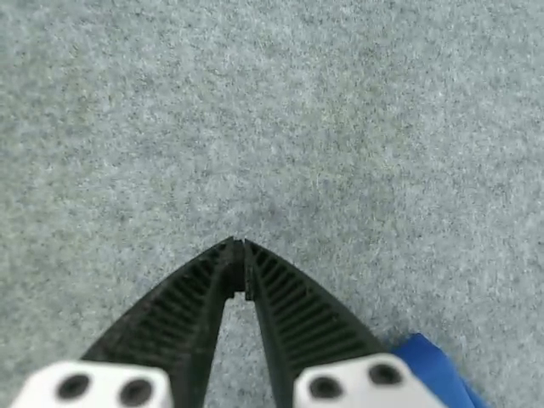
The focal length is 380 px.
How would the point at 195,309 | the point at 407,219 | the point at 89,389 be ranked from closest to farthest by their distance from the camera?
the point at 89,389 → the point at 195,309 → the point at 407,219

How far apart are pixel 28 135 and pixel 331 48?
157 millimetres

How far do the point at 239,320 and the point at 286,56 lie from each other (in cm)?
13.7

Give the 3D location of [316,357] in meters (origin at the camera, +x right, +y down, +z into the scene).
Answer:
(0.011, 0.034, 0.083)

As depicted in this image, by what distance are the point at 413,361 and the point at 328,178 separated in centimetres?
9.6

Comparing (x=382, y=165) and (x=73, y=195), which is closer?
(x=73, y=195)

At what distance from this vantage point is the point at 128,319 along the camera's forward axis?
93 millimetres

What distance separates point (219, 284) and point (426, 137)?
6.28 inches

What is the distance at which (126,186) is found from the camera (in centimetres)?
18.0

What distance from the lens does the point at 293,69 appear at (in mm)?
205

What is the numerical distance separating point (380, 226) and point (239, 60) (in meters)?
0.114

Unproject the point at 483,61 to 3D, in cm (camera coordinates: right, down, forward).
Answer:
(13.0, -8.2, 23.2)

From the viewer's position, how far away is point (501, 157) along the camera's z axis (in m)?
0.228

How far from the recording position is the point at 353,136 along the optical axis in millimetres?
208

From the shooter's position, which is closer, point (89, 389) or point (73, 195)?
point (89, 389)

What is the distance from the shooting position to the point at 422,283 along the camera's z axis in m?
0.207

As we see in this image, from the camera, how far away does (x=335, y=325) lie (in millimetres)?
92

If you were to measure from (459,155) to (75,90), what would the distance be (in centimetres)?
20.5

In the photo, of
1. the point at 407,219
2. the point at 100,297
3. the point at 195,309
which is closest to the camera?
the point at 195,309

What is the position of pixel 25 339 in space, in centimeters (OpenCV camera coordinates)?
(-10.2, 6.0, 16.4)

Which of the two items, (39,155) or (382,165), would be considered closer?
(39,155)

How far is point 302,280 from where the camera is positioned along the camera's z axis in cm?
10.9

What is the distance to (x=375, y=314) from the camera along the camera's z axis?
20.0 cm
